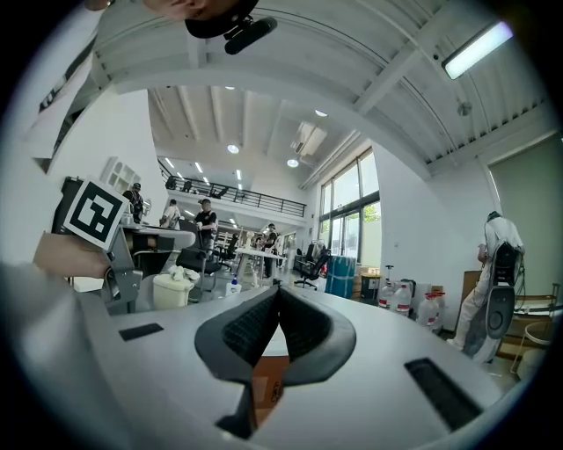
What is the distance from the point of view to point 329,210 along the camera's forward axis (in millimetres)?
5391

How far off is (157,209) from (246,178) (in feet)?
15.028

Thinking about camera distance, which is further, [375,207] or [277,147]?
[277,147]

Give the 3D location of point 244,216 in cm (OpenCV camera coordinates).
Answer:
(-189.1, -27.6, 685.8)

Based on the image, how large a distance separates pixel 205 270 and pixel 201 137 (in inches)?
305.71

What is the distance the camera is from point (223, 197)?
21.595ft

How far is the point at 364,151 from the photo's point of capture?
370.8 cm

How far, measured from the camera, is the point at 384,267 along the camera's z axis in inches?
89.37

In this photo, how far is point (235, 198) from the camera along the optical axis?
21.066ft

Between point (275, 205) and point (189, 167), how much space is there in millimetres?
5320

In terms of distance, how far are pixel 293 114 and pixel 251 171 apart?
3.396 meters

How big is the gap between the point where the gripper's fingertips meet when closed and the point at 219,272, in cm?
357.9

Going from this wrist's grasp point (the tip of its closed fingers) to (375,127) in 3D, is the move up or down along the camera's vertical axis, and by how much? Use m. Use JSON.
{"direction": "up", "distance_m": 1.156}

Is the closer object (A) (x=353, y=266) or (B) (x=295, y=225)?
(A) (x=353, y=266)

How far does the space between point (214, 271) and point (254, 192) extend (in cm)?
540.5

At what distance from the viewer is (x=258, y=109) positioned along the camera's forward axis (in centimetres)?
436.6

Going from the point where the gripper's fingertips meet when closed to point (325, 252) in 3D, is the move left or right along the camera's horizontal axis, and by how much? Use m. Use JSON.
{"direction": "right", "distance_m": 1.019}

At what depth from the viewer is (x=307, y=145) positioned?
15.816 ft

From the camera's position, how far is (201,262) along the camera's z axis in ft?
5.111

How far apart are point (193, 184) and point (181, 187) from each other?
2.216 feet

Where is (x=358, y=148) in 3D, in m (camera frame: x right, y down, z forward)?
(2.528, -2.411, 3.657)

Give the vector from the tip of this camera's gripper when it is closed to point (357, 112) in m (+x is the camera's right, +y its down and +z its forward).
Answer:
(0.857, -1.264, 1.000)

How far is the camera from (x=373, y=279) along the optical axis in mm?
2281

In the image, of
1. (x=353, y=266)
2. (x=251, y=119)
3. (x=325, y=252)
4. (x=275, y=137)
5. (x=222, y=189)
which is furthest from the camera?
(x=222, y=189)

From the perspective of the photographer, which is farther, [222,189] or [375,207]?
[222,189]

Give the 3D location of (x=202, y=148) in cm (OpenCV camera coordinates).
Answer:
(-420.4, -397.9, 602.6)

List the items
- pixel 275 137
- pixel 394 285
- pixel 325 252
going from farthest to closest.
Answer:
1. pixel 275 137
2. pixel 325 252
3. pixel 394 285
